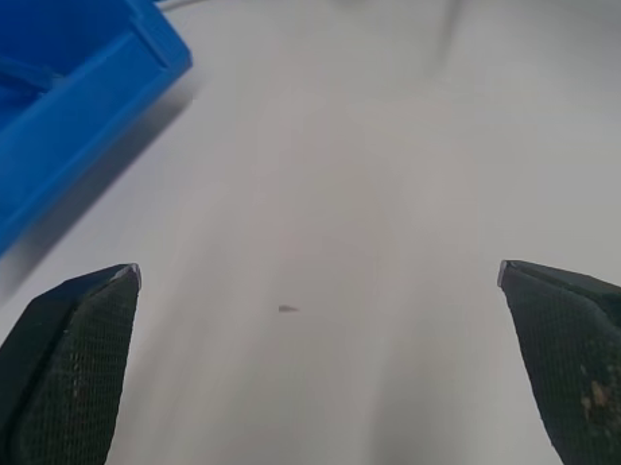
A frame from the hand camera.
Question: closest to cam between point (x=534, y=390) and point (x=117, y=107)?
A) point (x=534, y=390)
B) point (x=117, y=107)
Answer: A

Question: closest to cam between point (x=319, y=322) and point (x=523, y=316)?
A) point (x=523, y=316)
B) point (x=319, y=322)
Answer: A

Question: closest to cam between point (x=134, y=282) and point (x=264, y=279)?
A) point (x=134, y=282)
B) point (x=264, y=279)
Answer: A

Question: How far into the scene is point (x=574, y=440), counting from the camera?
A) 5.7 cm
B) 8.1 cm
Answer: B

